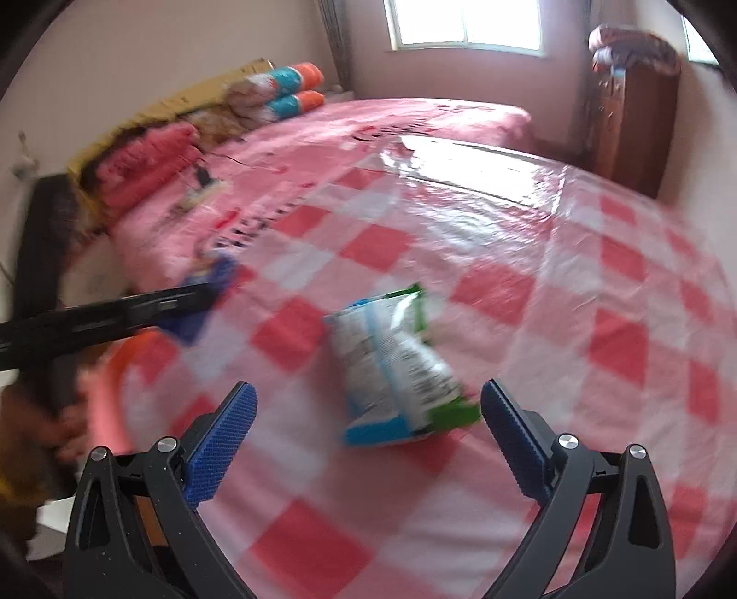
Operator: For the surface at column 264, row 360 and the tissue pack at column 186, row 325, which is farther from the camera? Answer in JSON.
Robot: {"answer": "surface at column 264, row 360"}
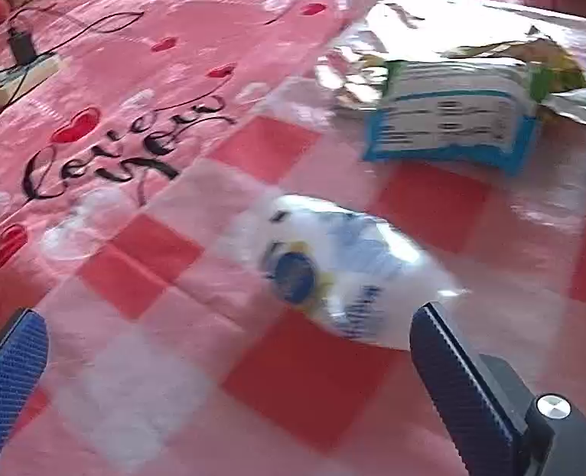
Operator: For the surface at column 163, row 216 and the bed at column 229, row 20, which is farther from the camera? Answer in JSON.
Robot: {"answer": "bed at column 229, row 20"}
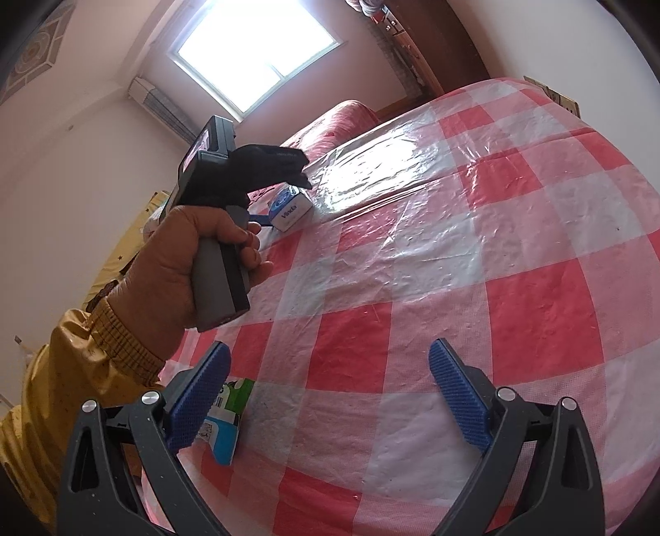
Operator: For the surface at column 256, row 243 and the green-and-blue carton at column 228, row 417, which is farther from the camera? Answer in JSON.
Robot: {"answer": "surface at column 256, row 243"}
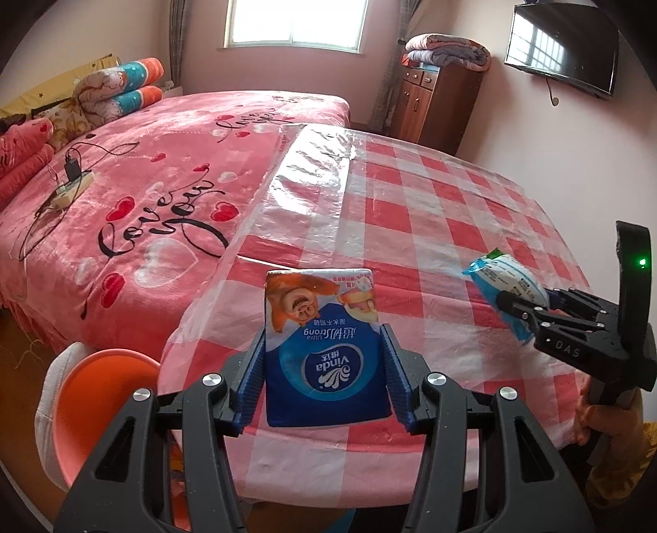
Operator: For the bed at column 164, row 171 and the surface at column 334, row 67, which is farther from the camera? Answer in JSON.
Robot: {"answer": "surface at column 334, row 67"}
